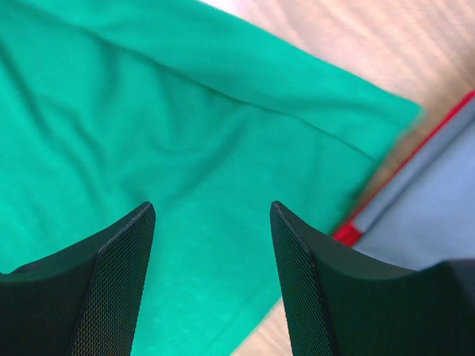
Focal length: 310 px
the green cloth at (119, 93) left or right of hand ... Left.
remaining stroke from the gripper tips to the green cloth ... 10.3 cm.
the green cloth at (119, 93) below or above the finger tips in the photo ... Above.
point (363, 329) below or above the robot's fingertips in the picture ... Below.
